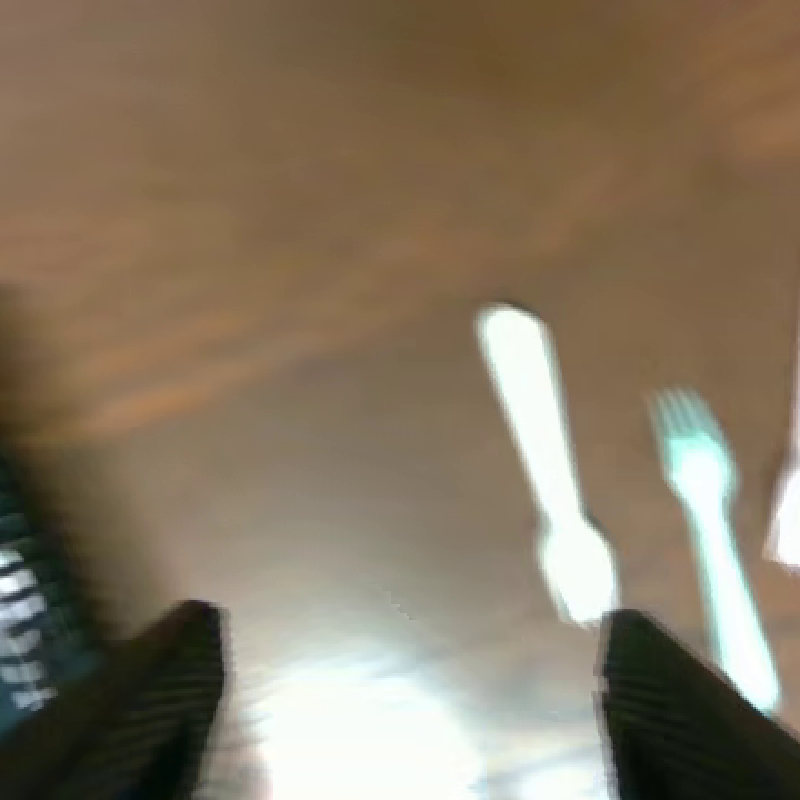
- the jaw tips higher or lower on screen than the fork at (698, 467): lower
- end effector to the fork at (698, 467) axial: 23 centimeters
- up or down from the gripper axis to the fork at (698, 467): down
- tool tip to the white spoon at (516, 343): 27 centimeters
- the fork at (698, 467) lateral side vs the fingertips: right
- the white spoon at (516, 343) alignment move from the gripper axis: 5 centimeters right, 5 centimeters down
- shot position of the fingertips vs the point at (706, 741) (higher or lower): higher
